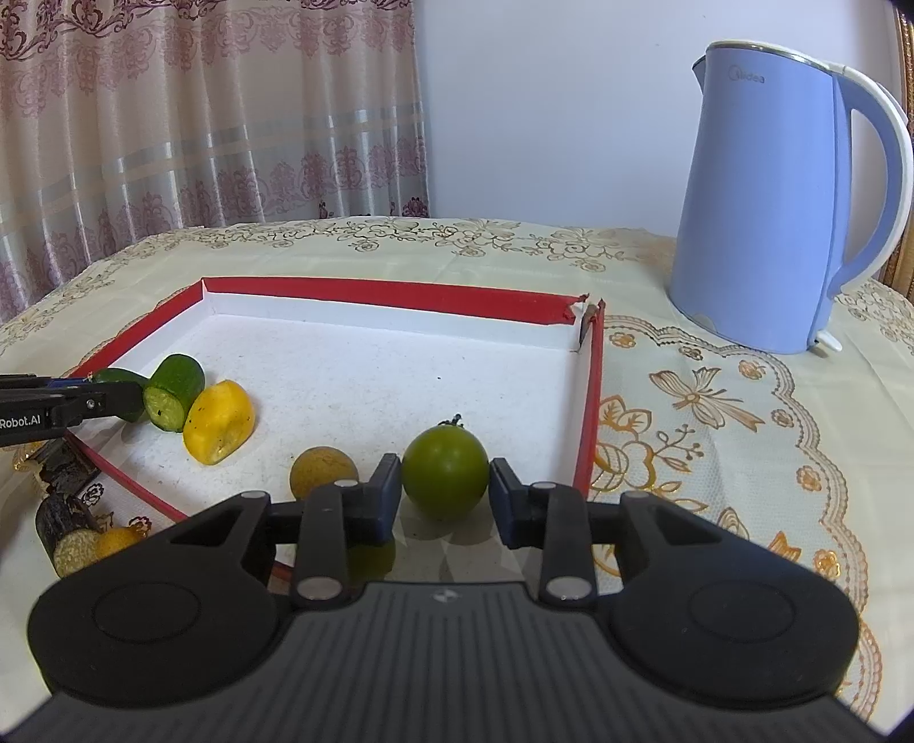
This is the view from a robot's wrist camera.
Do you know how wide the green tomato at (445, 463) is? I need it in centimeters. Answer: 3 cm.
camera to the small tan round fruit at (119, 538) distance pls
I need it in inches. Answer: 5 in.
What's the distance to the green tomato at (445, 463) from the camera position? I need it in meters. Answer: 0.13 m.
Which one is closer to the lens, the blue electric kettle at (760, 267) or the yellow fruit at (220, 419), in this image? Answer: The yellow fruit.
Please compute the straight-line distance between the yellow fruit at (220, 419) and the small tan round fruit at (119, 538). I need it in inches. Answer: 3 in.
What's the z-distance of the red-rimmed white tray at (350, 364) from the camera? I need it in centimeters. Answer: 26 cm.
